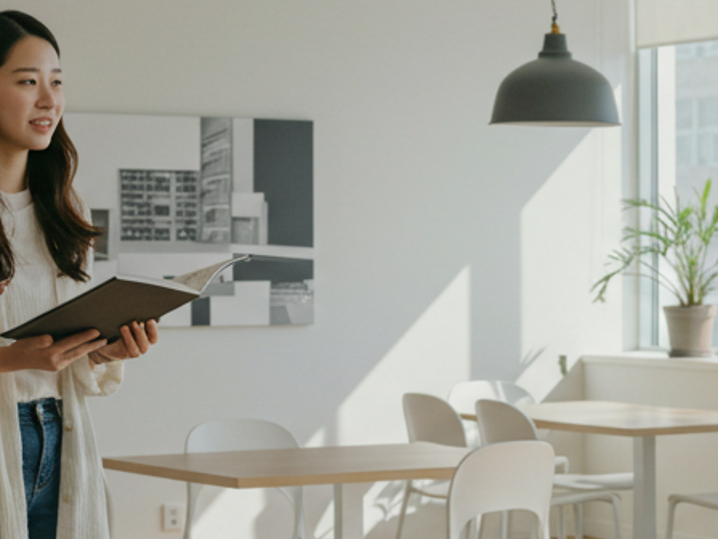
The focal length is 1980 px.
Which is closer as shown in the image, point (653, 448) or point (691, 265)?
point (653, 448)

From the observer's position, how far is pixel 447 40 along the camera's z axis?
8.78m

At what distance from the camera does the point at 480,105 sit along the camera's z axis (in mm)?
8861

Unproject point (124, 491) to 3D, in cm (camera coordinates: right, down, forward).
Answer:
(-93, 88, 791)

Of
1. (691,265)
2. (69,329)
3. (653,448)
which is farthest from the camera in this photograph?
(691,265)

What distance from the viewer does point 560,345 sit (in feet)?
29.9

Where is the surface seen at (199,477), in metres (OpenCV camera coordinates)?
(-0.43, 0.57, 5.45)

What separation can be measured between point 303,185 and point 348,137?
0.32 metres

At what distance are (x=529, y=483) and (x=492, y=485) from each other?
14 cm

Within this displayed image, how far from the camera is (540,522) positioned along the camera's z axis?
541 cm

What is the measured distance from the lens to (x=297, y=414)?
8.33 metres

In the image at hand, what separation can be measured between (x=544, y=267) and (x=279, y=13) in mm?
1735

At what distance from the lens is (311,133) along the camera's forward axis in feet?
27.5

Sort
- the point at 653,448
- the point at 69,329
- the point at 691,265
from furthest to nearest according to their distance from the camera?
the point at 691,265 > the point at 653,448 > the point at 69,329

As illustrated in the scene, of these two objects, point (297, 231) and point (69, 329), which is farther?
point (297, 231)

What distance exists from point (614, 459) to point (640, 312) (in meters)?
0.75

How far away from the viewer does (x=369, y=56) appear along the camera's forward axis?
28.1 ft

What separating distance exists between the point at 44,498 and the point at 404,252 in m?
5.65

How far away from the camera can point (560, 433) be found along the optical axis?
9.14m

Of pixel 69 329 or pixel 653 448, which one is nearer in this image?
pixel 69 329

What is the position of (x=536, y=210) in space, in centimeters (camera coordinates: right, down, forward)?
(81, -27, 903)

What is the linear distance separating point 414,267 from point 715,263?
4.61 ft

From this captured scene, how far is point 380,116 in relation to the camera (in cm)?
859
